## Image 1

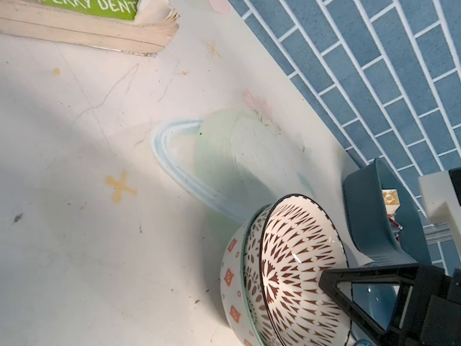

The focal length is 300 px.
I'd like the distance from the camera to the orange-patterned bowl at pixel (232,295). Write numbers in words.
Nineteen centimetres.
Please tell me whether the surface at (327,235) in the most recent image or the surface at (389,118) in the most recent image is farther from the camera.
The surface at (389,118) in the most recent image.
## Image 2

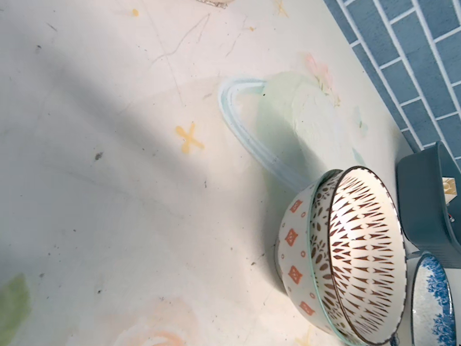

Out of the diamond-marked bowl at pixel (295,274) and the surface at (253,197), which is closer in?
The diamond-marked bowl at pixel (295,274).
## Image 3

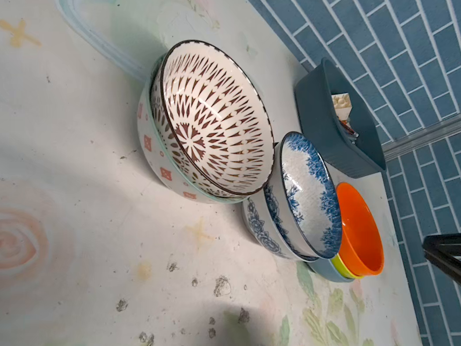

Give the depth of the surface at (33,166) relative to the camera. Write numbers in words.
Eighteen centimetres.
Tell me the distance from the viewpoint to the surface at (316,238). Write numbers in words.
Thirty-one centimetres.
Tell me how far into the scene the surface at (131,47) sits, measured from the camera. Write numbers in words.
Twenty-eight centimetres.
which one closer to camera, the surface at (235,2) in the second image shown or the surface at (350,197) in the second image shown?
The surface at (350,197) in the second image shown.
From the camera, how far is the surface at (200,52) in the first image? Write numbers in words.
Thirty-four centimetres.
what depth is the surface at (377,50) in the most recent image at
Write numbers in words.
Sixty-three centimetres.
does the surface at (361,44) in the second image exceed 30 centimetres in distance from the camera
Yep.
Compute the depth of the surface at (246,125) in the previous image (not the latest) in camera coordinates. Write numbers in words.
Twenty-five centimetres.
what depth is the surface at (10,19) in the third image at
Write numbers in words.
Twenty centimetres.
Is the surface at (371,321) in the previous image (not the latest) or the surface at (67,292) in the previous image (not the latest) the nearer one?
The surface at (67,292) in the previous image (not the latest).
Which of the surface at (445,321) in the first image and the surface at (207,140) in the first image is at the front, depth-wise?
The surface at (445,321) in the first image.
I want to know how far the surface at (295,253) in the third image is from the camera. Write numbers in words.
Twenty-six centimetres.
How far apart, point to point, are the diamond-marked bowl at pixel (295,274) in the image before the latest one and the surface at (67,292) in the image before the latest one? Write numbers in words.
Thirteen centimetres.
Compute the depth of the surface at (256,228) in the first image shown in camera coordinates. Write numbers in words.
Twenty centimetres.
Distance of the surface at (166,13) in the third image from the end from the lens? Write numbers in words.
Twenty-five centimetres.
